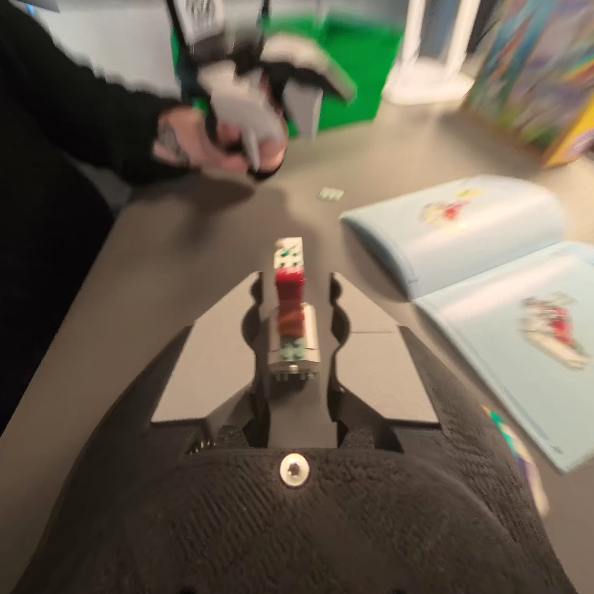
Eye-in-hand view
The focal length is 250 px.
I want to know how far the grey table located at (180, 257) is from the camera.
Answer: About 24.4 cm
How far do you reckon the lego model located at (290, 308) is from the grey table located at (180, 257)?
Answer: About 14.9 cm
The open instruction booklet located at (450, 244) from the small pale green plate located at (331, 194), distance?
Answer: About 14.5 cm
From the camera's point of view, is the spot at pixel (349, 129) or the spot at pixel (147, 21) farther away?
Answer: The spot at pixel (147, 21)
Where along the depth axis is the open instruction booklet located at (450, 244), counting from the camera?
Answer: About 21.5 cm
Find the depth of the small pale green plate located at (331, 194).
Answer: About 29.7 cm
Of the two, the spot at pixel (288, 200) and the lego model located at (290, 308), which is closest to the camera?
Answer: The lego model located at (290, 308)
